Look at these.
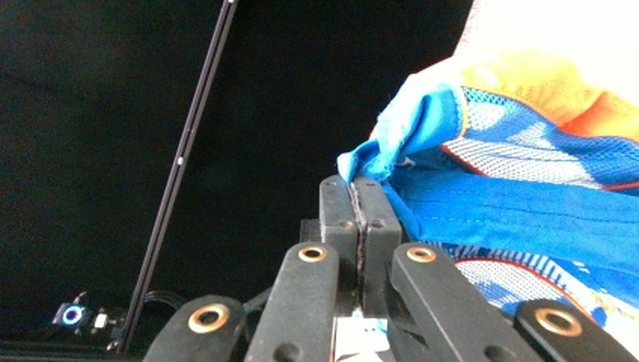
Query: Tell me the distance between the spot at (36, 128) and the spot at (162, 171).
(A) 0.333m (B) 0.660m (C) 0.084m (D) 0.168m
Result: A
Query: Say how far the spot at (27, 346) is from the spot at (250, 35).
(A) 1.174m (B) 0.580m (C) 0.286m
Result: A
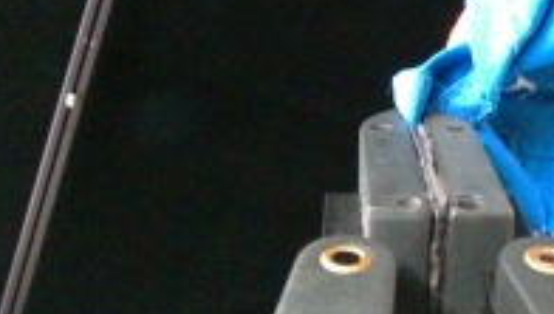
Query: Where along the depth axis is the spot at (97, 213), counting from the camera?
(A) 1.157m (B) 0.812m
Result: A
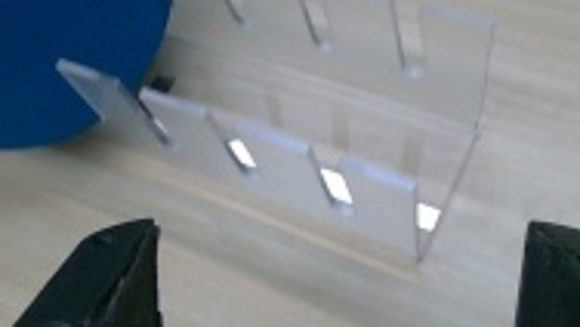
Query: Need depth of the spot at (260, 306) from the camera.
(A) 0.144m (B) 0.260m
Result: B
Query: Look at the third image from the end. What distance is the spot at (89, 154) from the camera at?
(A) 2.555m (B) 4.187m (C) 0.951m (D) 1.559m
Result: C
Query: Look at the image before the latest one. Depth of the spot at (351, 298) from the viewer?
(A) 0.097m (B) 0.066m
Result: B
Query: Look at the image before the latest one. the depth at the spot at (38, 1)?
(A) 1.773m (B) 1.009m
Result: B
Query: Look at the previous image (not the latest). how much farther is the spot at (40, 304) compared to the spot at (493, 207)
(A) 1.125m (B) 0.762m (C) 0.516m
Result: A
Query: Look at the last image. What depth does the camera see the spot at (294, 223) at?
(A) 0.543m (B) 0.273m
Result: B
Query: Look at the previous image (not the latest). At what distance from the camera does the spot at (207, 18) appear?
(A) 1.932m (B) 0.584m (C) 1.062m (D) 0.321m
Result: C
